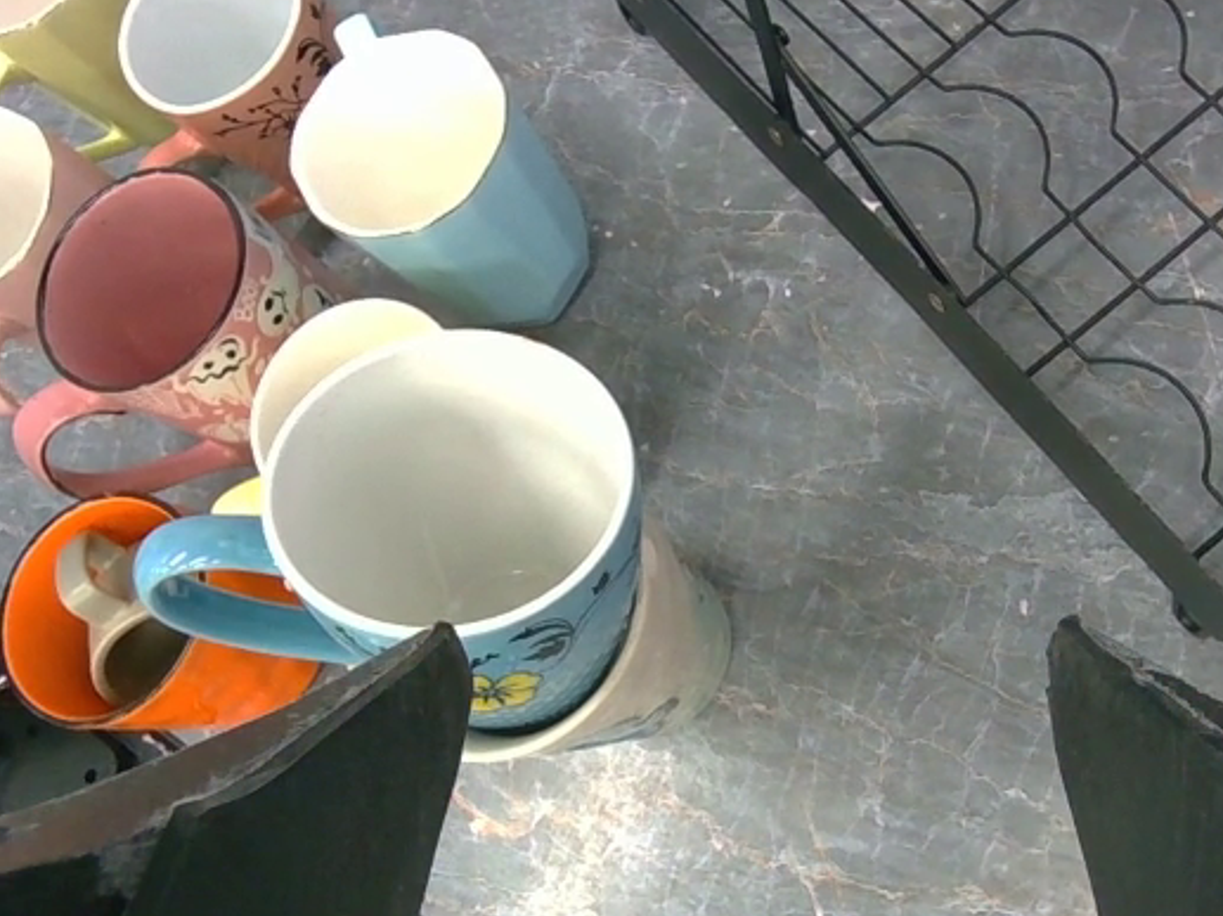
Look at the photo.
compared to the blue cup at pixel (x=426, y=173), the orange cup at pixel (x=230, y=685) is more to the left in this shot.
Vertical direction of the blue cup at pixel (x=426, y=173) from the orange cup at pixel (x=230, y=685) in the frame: up
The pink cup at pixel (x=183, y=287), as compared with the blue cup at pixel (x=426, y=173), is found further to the left in the image.
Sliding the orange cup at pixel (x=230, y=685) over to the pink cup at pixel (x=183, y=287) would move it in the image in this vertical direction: up.
